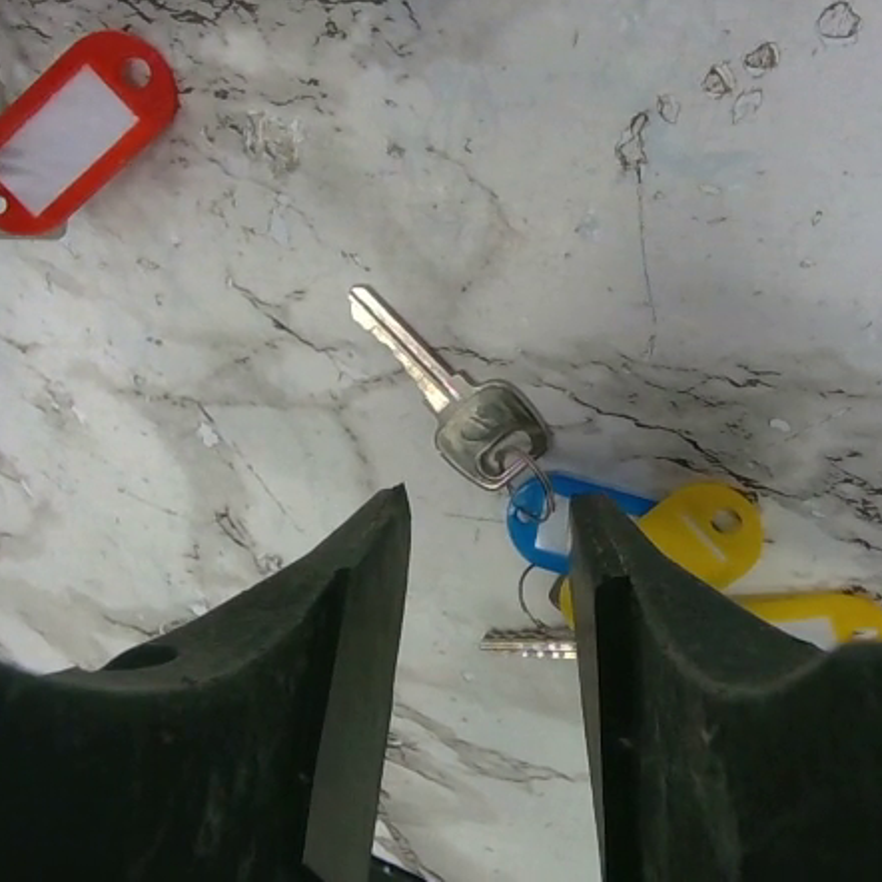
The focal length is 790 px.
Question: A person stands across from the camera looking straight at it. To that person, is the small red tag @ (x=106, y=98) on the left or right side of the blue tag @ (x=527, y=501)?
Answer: Right.

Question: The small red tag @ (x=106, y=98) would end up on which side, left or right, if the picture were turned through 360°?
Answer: Left.

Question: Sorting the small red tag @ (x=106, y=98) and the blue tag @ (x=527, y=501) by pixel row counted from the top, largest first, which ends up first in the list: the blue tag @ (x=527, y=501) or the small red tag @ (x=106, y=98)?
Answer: The blue tag.

